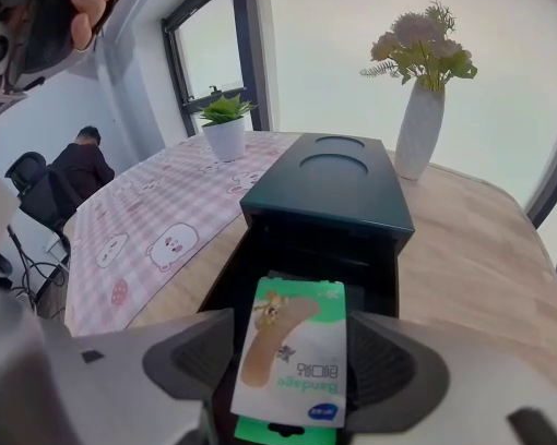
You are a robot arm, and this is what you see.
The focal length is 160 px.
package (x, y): [293, 336]
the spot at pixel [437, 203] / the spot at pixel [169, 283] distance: 17 inches
